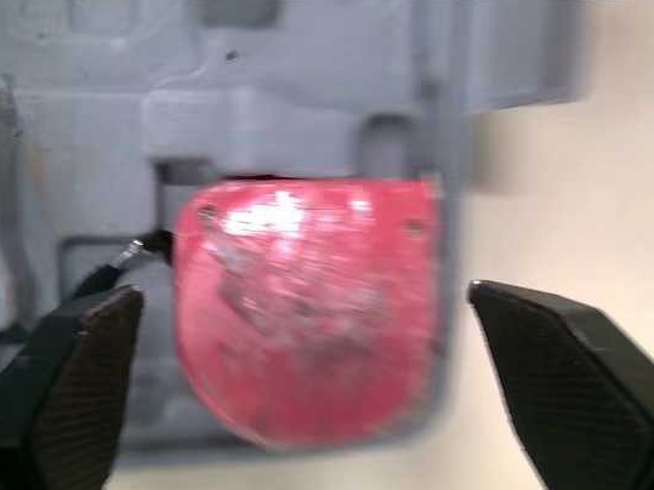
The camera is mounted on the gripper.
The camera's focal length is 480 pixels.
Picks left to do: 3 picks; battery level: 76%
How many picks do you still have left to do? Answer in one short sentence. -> I have 3 picks left to do.
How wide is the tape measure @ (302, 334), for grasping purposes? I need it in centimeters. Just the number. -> 5.8
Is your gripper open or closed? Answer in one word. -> Open
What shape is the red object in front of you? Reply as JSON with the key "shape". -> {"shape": "square with rounded lower corners"}
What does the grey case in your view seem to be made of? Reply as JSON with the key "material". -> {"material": "plastic"}
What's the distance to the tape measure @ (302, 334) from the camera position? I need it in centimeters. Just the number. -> 10.0
